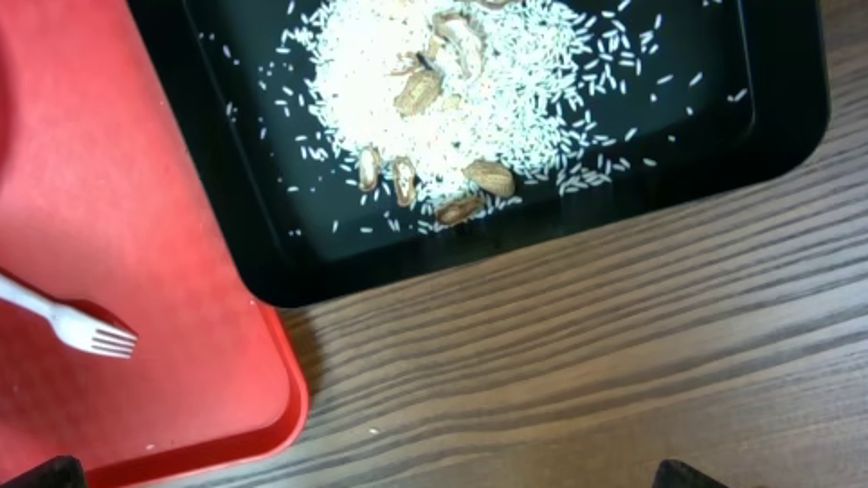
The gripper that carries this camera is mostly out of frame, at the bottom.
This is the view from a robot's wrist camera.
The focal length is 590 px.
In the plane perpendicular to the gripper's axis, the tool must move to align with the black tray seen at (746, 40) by 6.7 in to the right and 2.3 in up.
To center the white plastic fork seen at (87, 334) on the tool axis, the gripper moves 6.9 in to the left and 4.5 in down.
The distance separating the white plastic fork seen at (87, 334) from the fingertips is 12.6 in.
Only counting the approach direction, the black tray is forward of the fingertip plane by 8.3 in.
